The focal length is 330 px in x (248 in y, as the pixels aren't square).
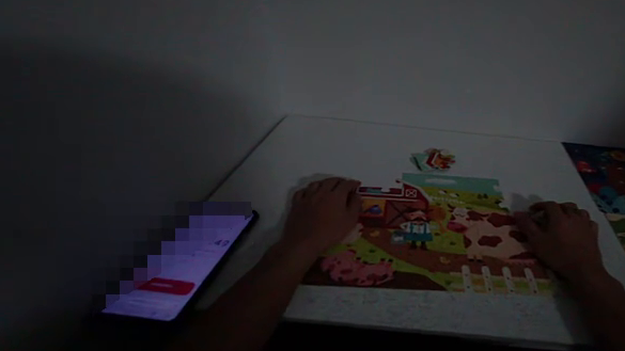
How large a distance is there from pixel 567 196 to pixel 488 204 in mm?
141

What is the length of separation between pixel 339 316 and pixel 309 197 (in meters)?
0.174

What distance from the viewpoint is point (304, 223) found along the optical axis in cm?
42.2

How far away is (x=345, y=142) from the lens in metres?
0.613

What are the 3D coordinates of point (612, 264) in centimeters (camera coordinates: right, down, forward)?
(36.8, 15.6, 34.7)

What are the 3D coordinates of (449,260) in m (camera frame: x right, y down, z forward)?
(0.163, 0.139, 0.390)

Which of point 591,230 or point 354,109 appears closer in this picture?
point 591,230

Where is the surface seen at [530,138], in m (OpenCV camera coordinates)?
(0.439, -0.096, 0.587)

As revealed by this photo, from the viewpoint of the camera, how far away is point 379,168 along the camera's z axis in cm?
54.0

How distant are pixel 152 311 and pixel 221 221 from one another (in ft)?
0.386

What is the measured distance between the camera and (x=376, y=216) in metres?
0.461

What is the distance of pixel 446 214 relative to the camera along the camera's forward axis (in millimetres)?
446

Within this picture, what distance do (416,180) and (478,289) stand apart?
22.2 cm

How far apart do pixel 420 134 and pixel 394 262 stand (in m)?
0.345

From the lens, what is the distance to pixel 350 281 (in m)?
0.392

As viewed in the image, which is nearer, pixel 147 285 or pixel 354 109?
pixel 147 285

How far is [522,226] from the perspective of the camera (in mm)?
413

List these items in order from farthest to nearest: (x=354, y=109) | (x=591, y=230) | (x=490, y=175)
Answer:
1. (x=354, y=109)
2. (x=490, y=175)
3. (x=591, y=230)

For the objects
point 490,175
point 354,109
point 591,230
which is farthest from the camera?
point 354,109

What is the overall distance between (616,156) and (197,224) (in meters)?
0.721

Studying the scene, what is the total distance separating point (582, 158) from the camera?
519 mm

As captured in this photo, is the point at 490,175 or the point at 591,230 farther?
the point at 490,175

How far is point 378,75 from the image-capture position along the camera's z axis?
643mm
